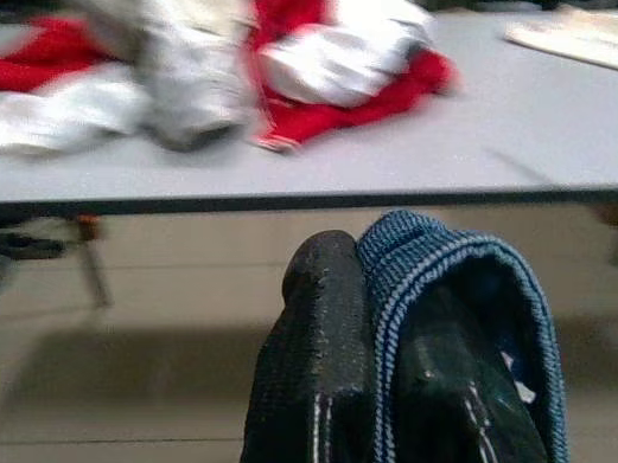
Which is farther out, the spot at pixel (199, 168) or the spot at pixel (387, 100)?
The spot at pixel (387, 100).

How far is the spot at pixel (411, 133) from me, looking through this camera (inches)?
~18 inches.

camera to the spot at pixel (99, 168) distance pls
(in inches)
~16 inches.

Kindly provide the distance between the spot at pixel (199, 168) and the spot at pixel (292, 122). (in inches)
~4 inches.

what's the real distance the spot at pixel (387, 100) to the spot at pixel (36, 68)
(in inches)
~14 inches.

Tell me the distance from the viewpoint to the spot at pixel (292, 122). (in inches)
~17 inches.

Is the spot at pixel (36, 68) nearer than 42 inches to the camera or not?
Yes.

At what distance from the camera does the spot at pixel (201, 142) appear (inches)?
~17 inches.

